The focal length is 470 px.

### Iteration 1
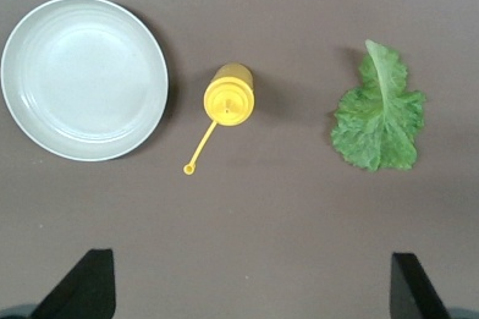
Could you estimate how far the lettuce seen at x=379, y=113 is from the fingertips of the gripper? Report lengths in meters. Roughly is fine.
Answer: About 0.43 m

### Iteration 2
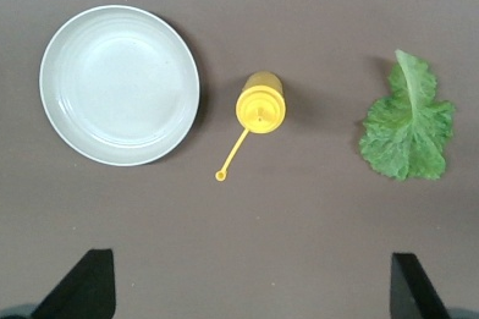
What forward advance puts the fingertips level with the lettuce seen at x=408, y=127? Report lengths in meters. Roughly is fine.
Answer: About 0.41 m

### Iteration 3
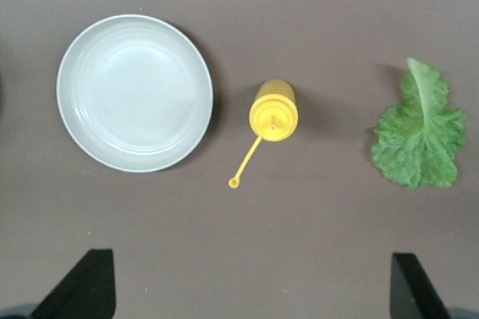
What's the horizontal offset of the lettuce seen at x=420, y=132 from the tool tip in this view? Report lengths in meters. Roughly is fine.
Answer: Right: 0.18 m
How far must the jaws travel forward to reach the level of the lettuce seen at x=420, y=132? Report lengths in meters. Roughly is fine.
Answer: About 0.41 m

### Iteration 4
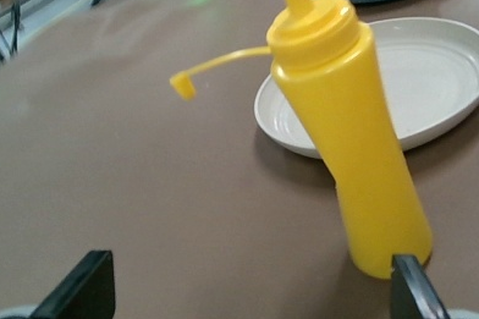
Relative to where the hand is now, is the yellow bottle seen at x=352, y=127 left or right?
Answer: Right

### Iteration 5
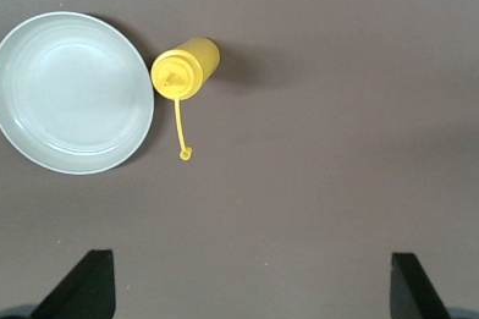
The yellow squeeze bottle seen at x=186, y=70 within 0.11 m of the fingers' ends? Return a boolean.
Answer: False
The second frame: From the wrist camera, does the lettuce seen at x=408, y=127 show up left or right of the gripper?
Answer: Right
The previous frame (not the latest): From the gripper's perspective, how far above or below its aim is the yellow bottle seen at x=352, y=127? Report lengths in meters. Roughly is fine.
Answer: Up: 0.04 m
